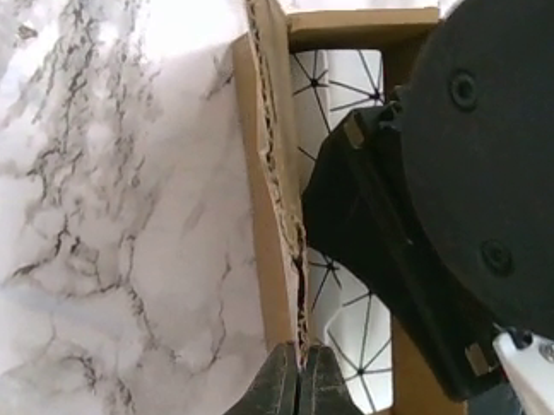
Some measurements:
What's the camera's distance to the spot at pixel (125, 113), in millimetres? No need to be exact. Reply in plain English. The camera's distance to the spot at pixel (125, 113) comes out to 295 millimetres.
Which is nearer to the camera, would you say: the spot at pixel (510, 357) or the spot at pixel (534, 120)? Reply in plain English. Between the spot at pixel (510, 357) and the spot at pixel (534, 120), the one that comes first in depth is the spot at pixel (534, 120).
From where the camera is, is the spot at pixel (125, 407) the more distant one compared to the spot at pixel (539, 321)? yes
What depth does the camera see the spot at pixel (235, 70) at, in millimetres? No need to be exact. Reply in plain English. In camera coordinates, the spot at pixel (235, 70) has a depth of 321 millimetres.
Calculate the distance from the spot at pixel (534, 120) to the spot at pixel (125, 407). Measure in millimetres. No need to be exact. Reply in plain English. The Euclidean distance from the spot at pixel (534, 120) to the spot at pixel (125, 407) measures 247 millimetres.
